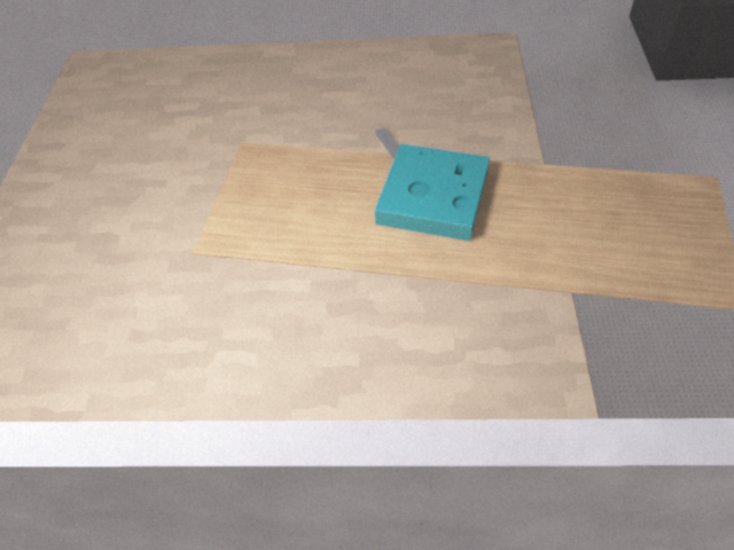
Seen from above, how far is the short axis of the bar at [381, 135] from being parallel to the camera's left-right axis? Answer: 19 degrees
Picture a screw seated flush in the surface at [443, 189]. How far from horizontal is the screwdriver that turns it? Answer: 90 degrees
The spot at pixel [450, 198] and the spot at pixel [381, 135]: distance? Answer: 18 cm
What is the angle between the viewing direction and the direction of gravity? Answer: 38 degrees
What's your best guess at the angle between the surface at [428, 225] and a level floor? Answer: 89 degrees
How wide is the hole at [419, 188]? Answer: 3 cm
